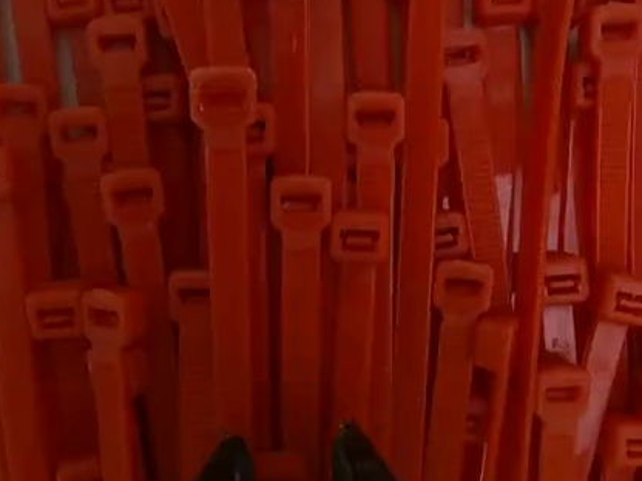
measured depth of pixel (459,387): 102 millimeters
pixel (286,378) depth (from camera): 97 millimeters
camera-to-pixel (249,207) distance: 94 millimeters
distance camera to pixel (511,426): 102 millimeters
